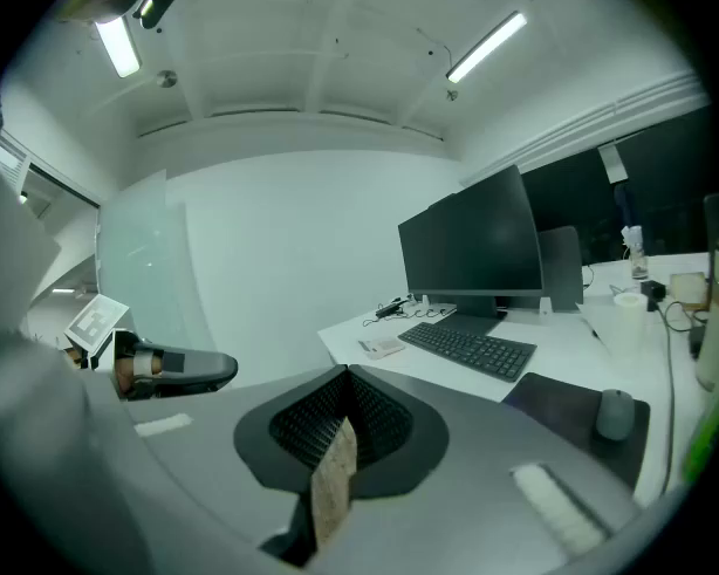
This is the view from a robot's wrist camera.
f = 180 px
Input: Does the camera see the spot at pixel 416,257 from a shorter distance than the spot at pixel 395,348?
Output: nope
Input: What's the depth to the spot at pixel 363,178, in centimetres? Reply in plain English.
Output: The camera is 180.2 cm from the spot at pixel 363,178.
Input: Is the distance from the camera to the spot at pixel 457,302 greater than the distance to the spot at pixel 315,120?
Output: nope
